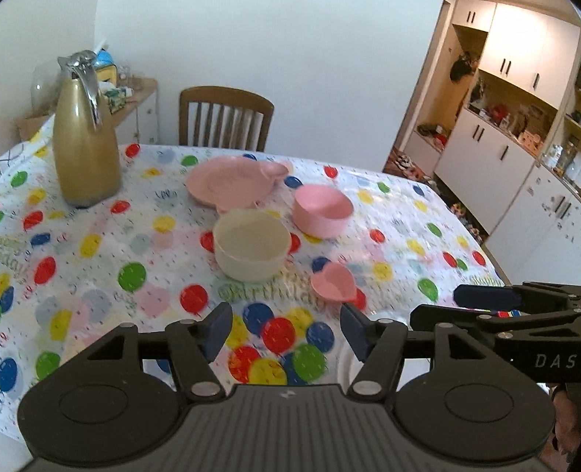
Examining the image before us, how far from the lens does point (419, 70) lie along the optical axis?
1181 mm

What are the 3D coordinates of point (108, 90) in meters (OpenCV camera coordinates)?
(-0.606, -0.492, 0.678)

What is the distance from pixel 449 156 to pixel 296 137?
1911mm

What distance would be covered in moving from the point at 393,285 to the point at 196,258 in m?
0.337

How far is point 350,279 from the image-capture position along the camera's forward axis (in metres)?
0.427

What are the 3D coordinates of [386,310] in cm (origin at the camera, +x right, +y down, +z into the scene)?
(15.6, 12.0, 41.6)

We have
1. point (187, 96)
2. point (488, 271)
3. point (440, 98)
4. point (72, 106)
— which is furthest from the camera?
point (440, 98)

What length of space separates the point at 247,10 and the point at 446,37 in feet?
8.558

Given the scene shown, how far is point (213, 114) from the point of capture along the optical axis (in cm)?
121.3

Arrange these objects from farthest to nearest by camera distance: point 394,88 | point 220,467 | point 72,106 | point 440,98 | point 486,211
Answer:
1. point 440,98
2. point 486,211
3. point 394,88
4. point 72,106
5. point 220,467

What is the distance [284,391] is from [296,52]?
1356 mm

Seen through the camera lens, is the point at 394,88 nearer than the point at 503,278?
Yes

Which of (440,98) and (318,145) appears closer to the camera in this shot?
(318,145)

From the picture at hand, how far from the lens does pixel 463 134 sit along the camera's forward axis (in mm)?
2178

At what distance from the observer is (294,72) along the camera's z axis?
3.754 feet

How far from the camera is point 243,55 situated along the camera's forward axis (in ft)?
3.449

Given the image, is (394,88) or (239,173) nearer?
(239,173)

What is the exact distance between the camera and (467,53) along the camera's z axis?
217.0 centimetres

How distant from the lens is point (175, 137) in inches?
49.46

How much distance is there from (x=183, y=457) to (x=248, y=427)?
0.050ft

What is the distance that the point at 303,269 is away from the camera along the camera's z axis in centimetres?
44.3

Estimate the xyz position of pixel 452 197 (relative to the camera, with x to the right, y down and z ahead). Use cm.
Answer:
(165.9, -40.2, 245.6)

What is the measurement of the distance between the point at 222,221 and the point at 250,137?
93.1 cm
